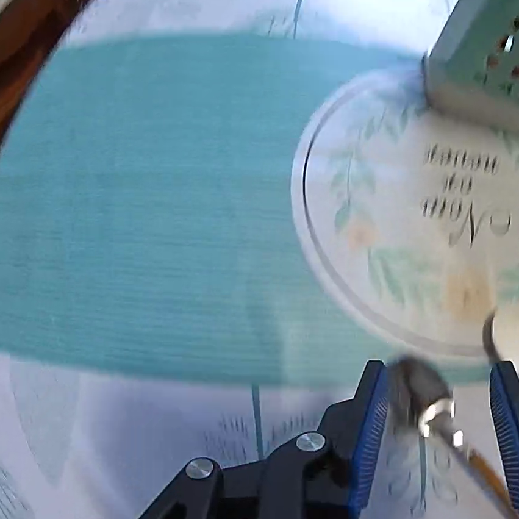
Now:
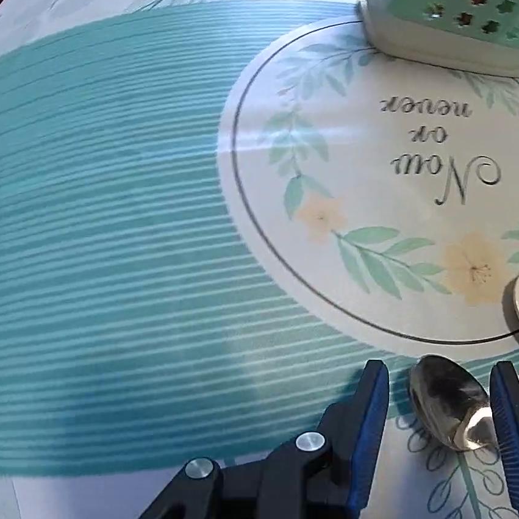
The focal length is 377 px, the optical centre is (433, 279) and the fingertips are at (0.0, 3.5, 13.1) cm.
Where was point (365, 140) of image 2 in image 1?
[406, 181]
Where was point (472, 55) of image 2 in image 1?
[511, 118]
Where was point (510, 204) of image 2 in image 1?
[513, 250]
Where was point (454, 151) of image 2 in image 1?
[475, 199]
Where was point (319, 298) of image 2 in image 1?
[345, 296]
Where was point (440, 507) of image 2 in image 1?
[391, 472]
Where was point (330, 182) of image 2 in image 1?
[372, 211]
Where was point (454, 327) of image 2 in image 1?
[440, 336]
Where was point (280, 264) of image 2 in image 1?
[323, 267]
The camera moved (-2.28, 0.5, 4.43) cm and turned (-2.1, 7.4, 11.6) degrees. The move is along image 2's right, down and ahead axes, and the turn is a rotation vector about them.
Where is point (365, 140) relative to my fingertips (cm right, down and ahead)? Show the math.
Match in image 1: (406, 181)
Lens distortion: too large to triangulate
Estimated depth: about 14.6 cm
Right of the camera: about -2.8 cm
Down from the camera: about -5.7 cm
Offset = (right, down, depth) - fingertips = (-2.8, -5.7, 14.6) - (0.0, 3.5, 13.1) = (-2.8, -9.2, 1.5) cm
Between the fingers? no
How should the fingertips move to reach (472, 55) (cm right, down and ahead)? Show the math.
Match in image 1: (511, 118)
Lens distortion: large, but it has little effect on this depth
Without the rotation = (511, 118) rotated by (2.1, -7.4, -11.6) degrees = (427, 96)
Disparity in x = 427 - 472 = -45 px
Pixels from centre = 427 - 433 = -6 px
Depth = (focal length * move right - pixels from centre * move ahead) / disparity = (377 * (-2.28) - (-6) * 4.43) / (-45) = (-859.56 - (-26.58)) / (-45) = -832.98 / (-45) = 18.5 cm
Right of the camera: about 2.2 cm
Down from the camera: about -12.6 cm
Offset = (right, down, depth) - fingertips = (2.2, -12.6, 18.5) - (0.0, 3.5, 13.1) = (2.2, -16.1, 5.4) cm
Between the fingers? no
